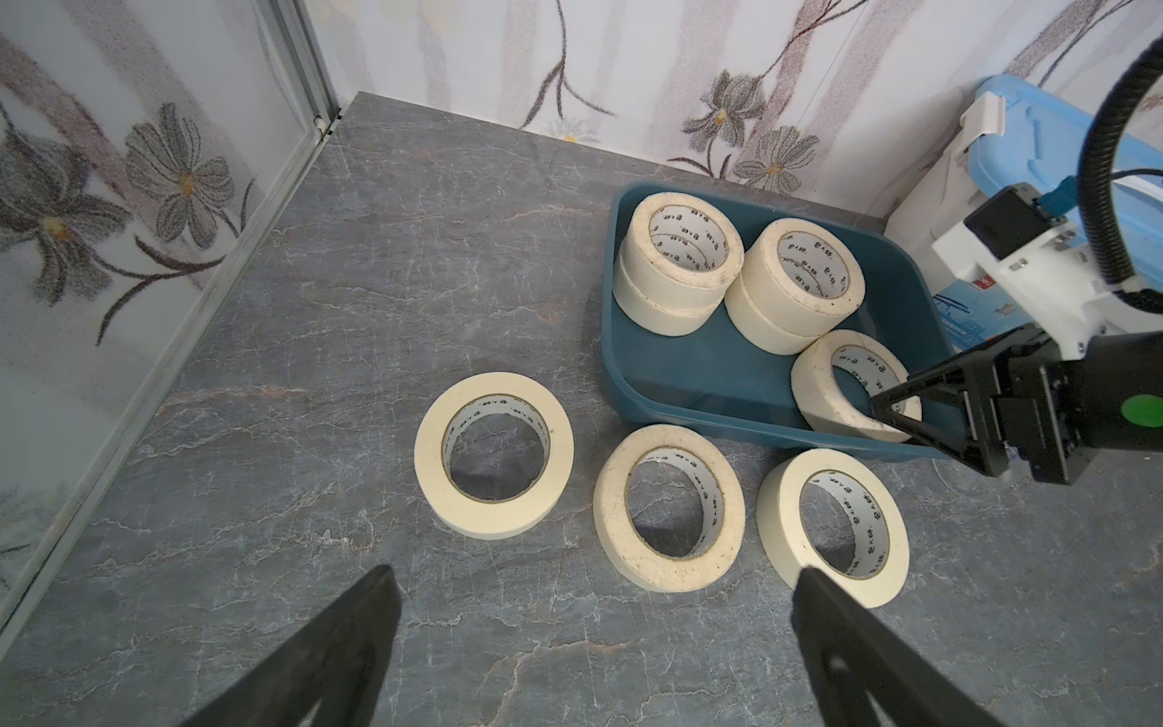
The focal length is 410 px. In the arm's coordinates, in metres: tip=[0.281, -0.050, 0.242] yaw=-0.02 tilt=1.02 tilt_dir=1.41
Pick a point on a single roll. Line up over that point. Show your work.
Single roll: at (810, 380)
Going straight down, the gripper lands at: (522, 608)
Gap right in the image: about 0.261 m
Gap up in the image: about 0.181 m
Image right, in the arm's axes = (cos(yaw), sin(yaw)) = (cos(-0.02), sin(-0.02)) = (1.000, -0.020)
Image up, in the arm's axes = (-sin(yaw), cos(yaw)) = (0.020, 1.000)
Move = gap right * image right + gap up * image up = 0.261 * (1.000, -0.020) + 0.181 * (0.020, 1.000) = (0.265, 0.176) m
Goal = tip + move = (0.281, -0.050) + (0.265, 0.176) = (0.546, 0.126) m
Length of the move = sqrt(0.265^2 + 0.176^2) = 0.318 m
Lined up to begin with (within 0.02 m)? 0.318 >= 0.02, so no
